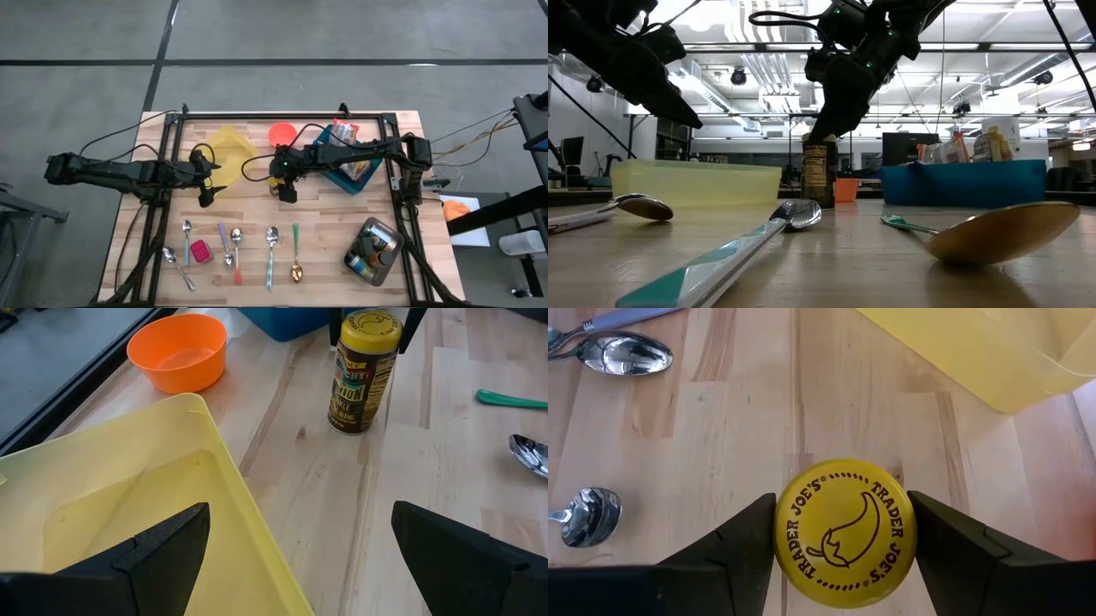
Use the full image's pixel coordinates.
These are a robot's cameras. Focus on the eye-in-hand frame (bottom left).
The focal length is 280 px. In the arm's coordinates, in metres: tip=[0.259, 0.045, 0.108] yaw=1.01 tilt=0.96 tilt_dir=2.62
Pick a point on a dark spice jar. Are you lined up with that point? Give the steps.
Dark spice jar: pixel (358, 389)
Spot straight below the gripper: (300, 583)
Error right in the picture ≈ 0.057 m
Error up in the picture ≈ 0.146 m
Picture right, in the arm's axes = (cos(yaw), sin(yaw)) = (cos(1.01), sin(1.01)) = (0.532, 0.847)
Picture up, in the arm's axes = (-sin(yaw), cos(yaw)) = (-0.847, 0.532)
Move = error right × picture right + error up × picture up = 0.057 × (0.532, 0.847) + 0.146 × (-0.847, 0.532) = (-0.093, 0.126) m
Goal = tip + move = (0.259, 0.045) + (-0.093, 0.126) = (0.166, 0.171) m
Distance to move = √((-0.093)² + 0.126²) = 0.157 m
Lined up (within 0.02 m)? 0.157 ≥ 0.02, so no
